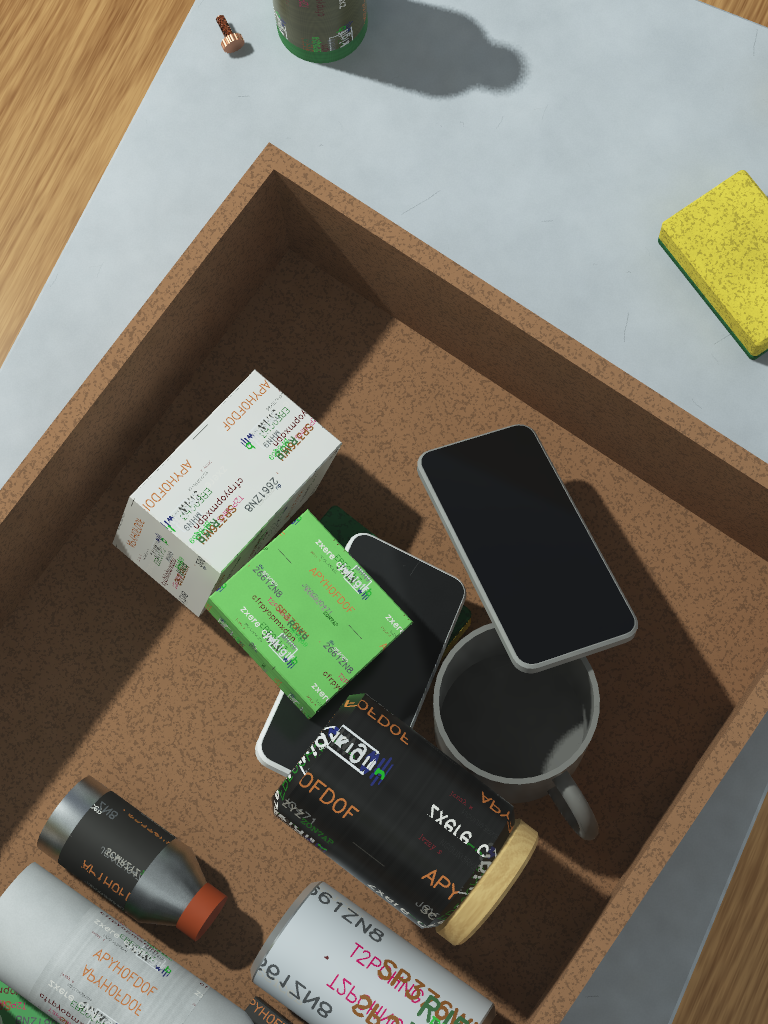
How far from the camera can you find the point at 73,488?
1150 millimetres

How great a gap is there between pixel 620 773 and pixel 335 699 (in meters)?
0.18

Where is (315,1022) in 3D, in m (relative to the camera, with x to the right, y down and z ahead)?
(-0.037, 0.272, 1.077)

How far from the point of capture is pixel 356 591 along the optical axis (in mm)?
1079

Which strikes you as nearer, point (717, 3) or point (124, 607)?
point (124, 607)

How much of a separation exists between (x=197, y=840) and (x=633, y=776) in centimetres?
25.1

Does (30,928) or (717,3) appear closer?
(30,928)

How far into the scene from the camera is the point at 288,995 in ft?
3.53

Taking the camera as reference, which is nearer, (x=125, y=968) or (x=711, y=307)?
(x=125, y=968)

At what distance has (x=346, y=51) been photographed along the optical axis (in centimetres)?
126.9

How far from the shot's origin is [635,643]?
117.1 cm

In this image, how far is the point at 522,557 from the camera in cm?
109.9

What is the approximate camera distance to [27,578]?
1173mm

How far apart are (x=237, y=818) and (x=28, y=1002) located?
153 millimetres

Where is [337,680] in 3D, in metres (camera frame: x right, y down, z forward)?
(-0.025, 0.089, 1.066)

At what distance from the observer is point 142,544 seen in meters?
1.12

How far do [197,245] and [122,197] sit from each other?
15.8 cm
